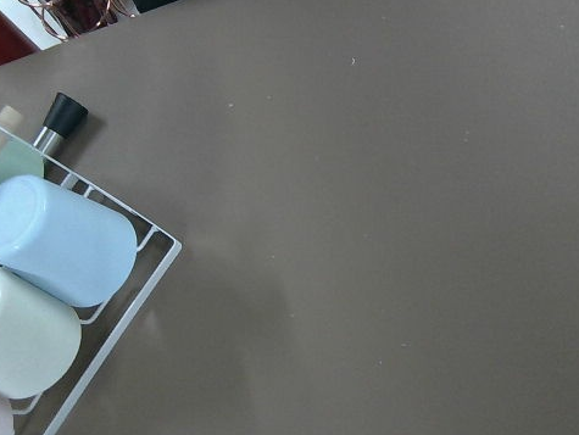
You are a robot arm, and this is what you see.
Operator: Please identify which of the point at x=387, y=113 and the point at x=436, y=434 is nearest the camera.
Options: the point at x=436, y=434 | the point at x=387, y=113
Robot: the point at x=436, y=434
Operator: Estimate the camera's range to the point at x=35, y=417.
Options: 24.1 centimetres | 46.9 centimetres | 91.3 centimetres | 12.4 centimetres
Robot: 46.9 centimetres
Operator: For the point at x=446, y=151 and the point at x=547, y=355, which is farther from the camera?
Options: the point at x=446, y=151 | the point at x=547, y=355
Robot: the point at x=446, y=151
Operator: the depth at the point at x=88, y=403?
Options: 22.8 centimetres | 16.0 centimetres | 46.5 centimetres | 32.6 centimetres
Robot: 46.5 centimetres
